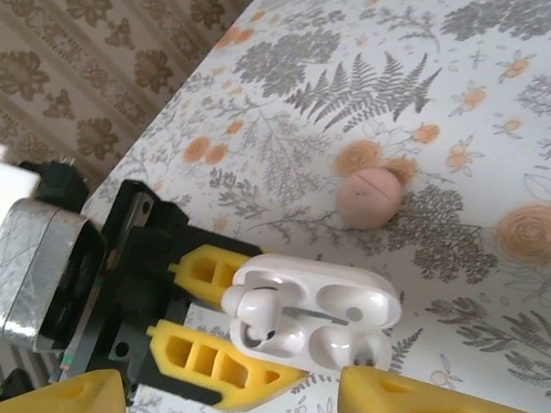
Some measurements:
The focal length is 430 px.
[request] From the middle of the image, which direction, right or left, should a sideways sweep go so that it reaches the border having never met the round pinkish disc?
A: right B: left
[reply] B
[request] Should the camera pan right to bring the round pinkish disc to the centre of the shot?
A: no B: yes
[reply] B
[request] If the arm drove the camera straight at either of the standing earbud at column 262, row 315 or the round pinkish disc at the same speed, which would leave more time to stop before impact?
A: the standing earbud B: the round pinkish disc
[reply] B
[request] If each object's y is its pixel distance from the top edge of the image, which is farther from zero, the round pinkish disc or the standing earbud at column 262, row 315?
A: the round pinkish disc B: the standing earbud
[reply] B
[request] In a depth image where larger numbers mean farther from the camera, which would have the larger value, the standing earbud at column 262, row 315 or the round pinkish disc?
A: the round pinkish disc B: the standing earbud
[reply] A
